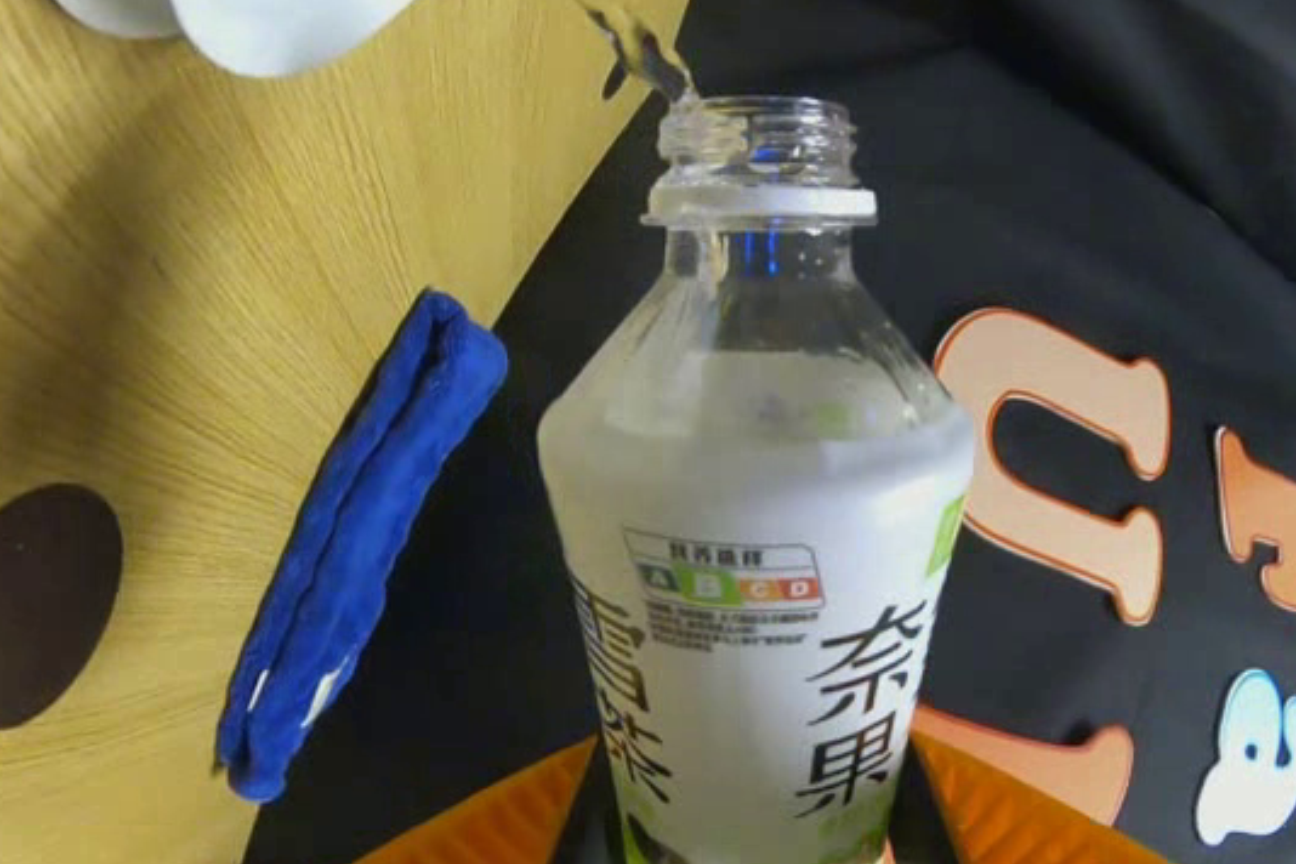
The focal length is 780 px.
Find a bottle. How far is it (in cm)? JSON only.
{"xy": [756, 442], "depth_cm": 8.1}
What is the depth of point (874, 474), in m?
0.081
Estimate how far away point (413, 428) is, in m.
0.421
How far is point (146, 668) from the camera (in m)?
0.244
